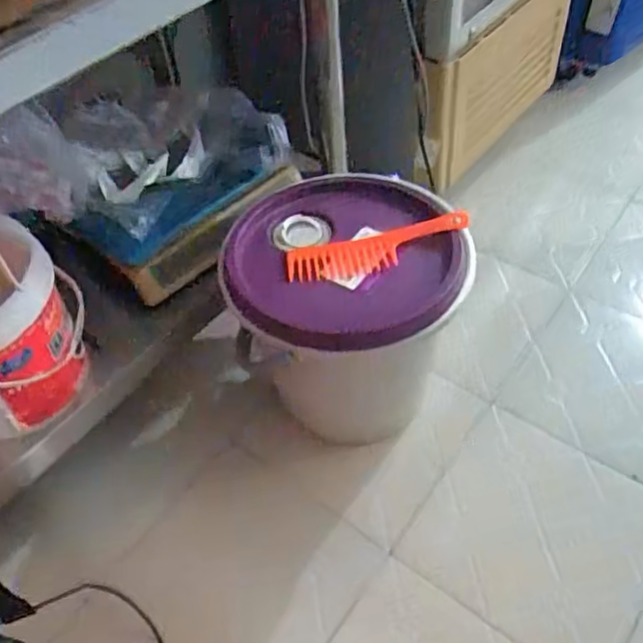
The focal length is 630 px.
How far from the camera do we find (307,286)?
776 mm

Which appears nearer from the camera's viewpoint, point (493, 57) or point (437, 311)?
point (437, 311)

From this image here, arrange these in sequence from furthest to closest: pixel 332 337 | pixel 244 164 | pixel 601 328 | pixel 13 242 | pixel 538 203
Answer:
pixel 538 203 > pixel 601 328 > pixel 244 164 > pixel 13 242 > pixel 332 337

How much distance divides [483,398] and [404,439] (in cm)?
13.5

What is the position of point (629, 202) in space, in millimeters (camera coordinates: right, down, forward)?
(596, -231, 1214)

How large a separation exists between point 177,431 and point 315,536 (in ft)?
0.87

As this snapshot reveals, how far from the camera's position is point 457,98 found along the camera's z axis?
106.1 cm

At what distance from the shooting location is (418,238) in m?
0.79

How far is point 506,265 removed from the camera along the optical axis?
116.3 centimetres

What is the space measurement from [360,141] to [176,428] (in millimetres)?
624

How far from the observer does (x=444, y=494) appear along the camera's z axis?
916 mm

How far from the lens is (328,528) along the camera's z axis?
928mm

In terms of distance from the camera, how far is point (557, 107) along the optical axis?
1.41 m

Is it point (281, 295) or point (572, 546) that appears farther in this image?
point (572, 546)

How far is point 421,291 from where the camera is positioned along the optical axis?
736 millimetres

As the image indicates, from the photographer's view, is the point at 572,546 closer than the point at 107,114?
Yes

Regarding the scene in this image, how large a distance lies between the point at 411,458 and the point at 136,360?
446mm

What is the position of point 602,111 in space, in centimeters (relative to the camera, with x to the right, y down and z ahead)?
(61.8, -46.2, 138.1)

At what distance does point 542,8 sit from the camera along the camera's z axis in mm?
1180

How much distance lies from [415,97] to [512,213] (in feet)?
0.99

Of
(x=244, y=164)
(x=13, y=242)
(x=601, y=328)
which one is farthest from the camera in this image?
(x=601, y=328)

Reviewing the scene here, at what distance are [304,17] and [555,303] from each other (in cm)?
63.6

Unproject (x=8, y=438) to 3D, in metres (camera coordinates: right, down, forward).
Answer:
(-0.394, 0.148, 0.791)
